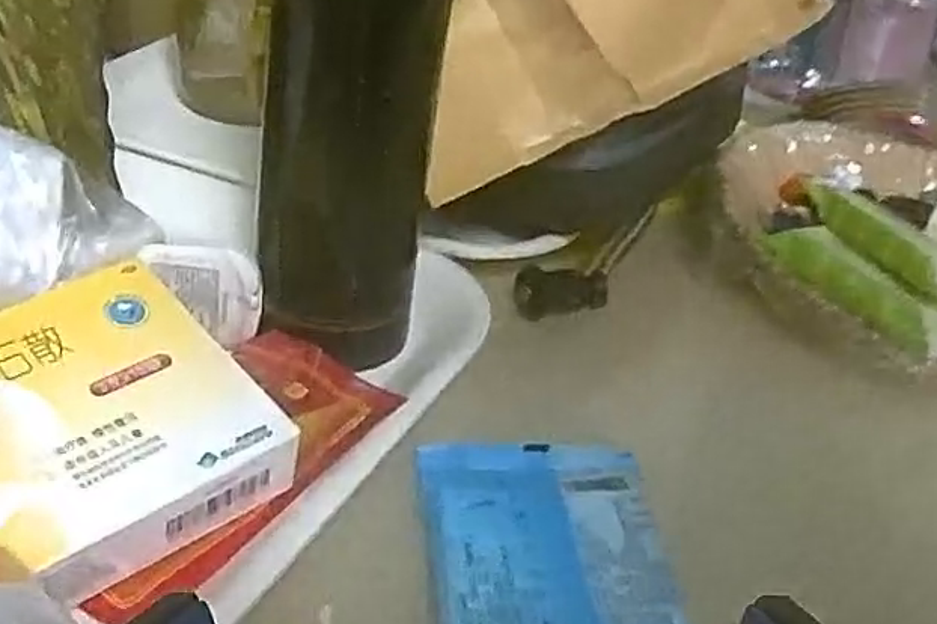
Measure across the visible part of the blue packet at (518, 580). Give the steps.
True size ≈ 7.8 cm
Opposite edges: (429, 589), (672, 565)
Size in pixels = √((672 − 429)² + (589 − 565)²) = 244 px
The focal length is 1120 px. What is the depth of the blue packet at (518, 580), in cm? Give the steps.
Depth = focal length × true size / size in pixels = 1120 × 7.8 / 244 = 35.8 cm
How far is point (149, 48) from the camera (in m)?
0.68
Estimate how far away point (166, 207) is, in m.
0.50
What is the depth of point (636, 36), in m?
0.50
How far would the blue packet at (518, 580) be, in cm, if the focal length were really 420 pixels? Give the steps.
Depth = focal length × true size / size in pixels = 420 × 7.8 / 244 = 13.4 cm
